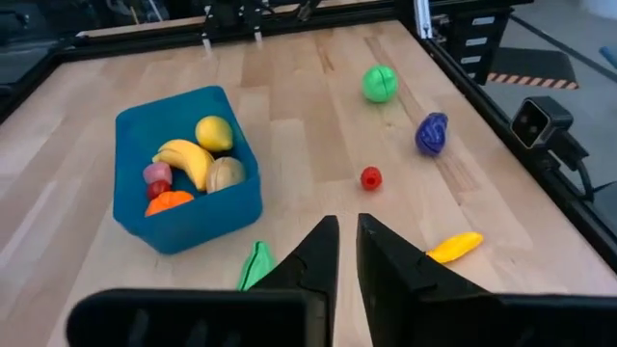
What's the along-axis gap between the gripper tips and the banana seen at column 185, row 160? Give it in millimeters.
Answer:
About 234 mm
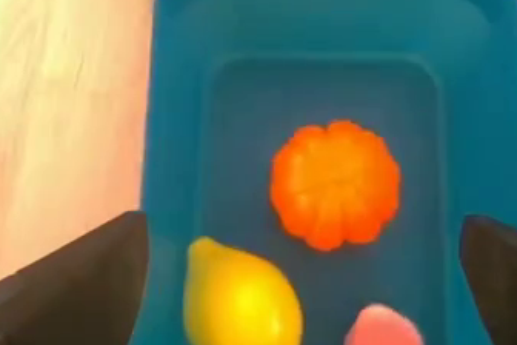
What's the along-axis gap between the gripper tips and the orange fruit? Give it in millimeters.
Answer:
About 80 mm
